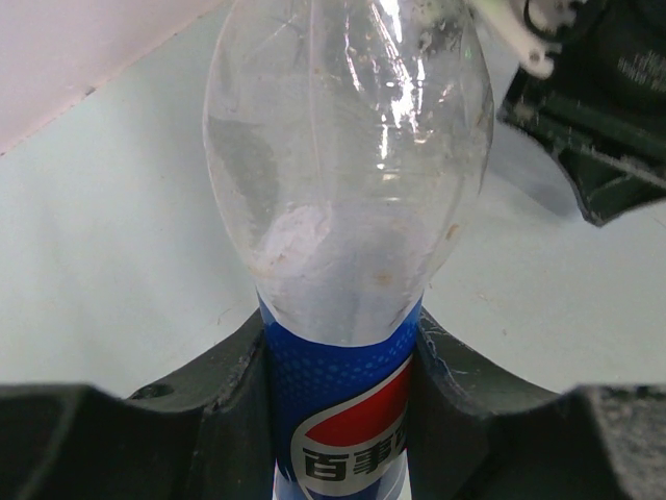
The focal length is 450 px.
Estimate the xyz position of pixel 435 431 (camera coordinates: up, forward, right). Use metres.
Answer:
(-0.031, 0.076, 0.018)

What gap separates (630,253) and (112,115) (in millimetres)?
564

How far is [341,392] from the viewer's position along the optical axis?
9.0 centimetres

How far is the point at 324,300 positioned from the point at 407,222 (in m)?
0.020

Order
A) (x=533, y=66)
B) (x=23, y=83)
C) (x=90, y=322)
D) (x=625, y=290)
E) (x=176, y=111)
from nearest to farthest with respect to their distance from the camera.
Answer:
(x=533, y=66) → (x=625, y=290) → (x=90, y=322) → (x=176, y=111) → (x=23, y=83)

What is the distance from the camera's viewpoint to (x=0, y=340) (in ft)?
1.446

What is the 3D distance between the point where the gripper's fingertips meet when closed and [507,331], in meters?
0.196

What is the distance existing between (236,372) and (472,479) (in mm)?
46

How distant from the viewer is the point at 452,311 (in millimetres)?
320

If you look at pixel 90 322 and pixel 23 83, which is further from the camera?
pixel 23 83

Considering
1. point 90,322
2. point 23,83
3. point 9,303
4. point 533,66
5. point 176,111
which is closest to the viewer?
point 533,66

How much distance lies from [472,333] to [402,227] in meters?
0.258

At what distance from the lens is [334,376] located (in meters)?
0.088

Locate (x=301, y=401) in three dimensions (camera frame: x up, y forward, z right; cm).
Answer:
(-3.2, 9.5, -0.7)

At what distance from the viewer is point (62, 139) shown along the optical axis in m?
0.562

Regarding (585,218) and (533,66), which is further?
(585,218)

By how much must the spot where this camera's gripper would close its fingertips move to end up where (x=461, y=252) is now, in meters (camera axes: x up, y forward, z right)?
(0.016, 0.189, 0.094)

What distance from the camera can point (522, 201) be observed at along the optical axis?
0.341 meters

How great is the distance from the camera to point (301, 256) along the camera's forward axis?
76 mm

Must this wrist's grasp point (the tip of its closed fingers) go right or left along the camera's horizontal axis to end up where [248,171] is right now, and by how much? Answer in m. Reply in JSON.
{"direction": "left", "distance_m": 0.019}

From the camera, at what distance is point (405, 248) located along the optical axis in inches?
2.99

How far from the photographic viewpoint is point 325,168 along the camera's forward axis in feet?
0.242

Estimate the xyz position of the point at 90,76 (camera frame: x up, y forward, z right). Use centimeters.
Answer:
(22.6, 59.3, -31.6)

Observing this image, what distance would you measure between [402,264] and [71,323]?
0.436m

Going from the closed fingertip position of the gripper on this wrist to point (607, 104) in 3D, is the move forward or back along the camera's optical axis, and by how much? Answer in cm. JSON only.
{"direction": "forward", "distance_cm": 5.5}

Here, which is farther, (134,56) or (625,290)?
(134,56)

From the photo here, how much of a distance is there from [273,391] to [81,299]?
1.317ft
